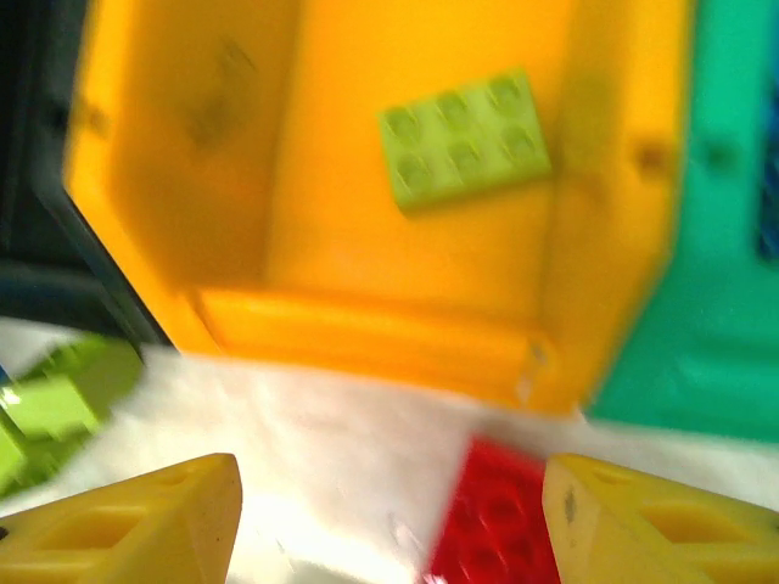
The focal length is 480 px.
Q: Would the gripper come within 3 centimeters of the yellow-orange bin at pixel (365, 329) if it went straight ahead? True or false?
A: true
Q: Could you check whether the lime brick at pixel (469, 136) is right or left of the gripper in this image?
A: right
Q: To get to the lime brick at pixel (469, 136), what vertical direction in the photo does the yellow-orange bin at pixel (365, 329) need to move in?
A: up
